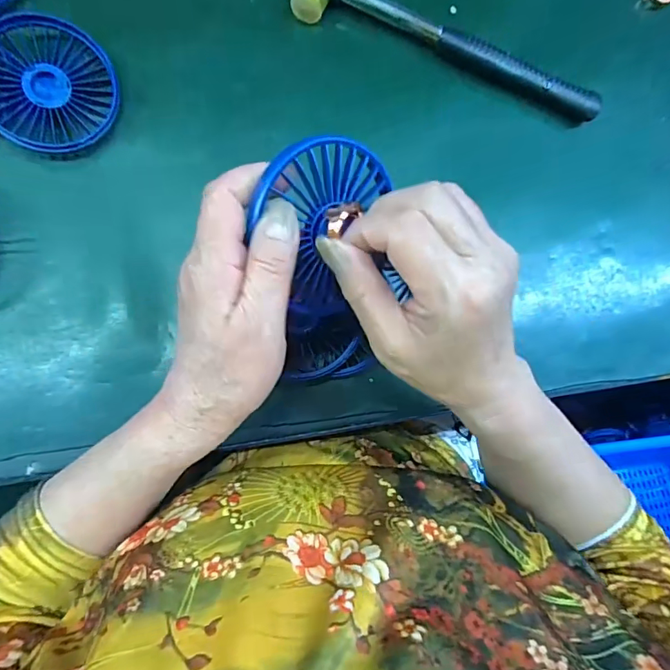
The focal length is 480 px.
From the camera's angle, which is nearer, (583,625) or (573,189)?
(583,625)

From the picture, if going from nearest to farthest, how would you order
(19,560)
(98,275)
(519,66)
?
(19,560) < (98,275) < (519,66)

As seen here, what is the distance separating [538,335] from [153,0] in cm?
37.9

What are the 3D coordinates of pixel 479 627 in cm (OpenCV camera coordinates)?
(6.0, 12.3, 20.1)

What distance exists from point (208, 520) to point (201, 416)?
58mm

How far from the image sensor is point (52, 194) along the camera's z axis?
32.8 cm

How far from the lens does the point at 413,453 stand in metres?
0.387

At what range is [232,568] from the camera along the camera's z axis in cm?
20.9

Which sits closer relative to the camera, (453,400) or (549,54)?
(453,400)

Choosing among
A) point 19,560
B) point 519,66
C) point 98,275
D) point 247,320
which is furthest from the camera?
point 519,66

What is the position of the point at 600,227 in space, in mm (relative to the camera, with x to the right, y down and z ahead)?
(204, -82, 389)

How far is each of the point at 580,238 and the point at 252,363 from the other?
0.297m

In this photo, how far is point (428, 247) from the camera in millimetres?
203

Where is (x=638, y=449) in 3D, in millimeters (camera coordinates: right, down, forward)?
(511, 196, 834)

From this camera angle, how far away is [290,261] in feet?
0.717

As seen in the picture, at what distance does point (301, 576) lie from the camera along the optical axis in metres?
0.209

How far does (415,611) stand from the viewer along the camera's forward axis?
0.202 meters

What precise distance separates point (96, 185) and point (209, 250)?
0.181 metres

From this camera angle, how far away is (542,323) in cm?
37.1

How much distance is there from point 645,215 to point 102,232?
40.8cm

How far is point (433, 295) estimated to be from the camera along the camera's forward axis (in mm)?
206

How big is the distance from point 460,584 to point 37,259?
324mm

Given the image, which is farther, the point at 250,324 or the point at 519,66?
the point at 519,66
